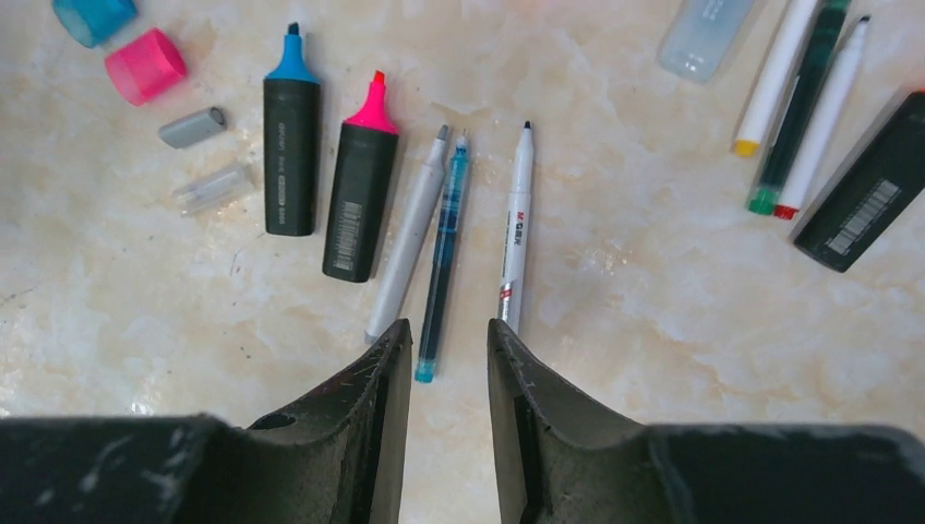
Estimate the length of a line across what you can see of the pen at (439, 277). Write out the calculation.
True span ~ 12.3 cm
Opposite edges: (422, 381), (464, 131)
Apparent span = sqrt((464 - 422)**2 + (381 - 131)**2) = 254 px
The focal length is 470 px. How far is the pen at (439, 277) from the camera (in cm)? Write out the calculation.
Depth = focal length * true span / apparent span = 470 * 12.3 / 254 = 22.8 cm
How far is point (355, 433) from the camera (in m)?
0.066
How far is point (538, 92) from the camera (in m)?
0.218
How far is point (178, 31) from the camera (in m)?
0.239
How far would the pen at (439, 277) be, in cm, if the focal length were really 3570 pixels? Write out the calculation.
Depth = focal length * true span / apparent span = 3570 * 12.3 / 254 = 172.9 cm
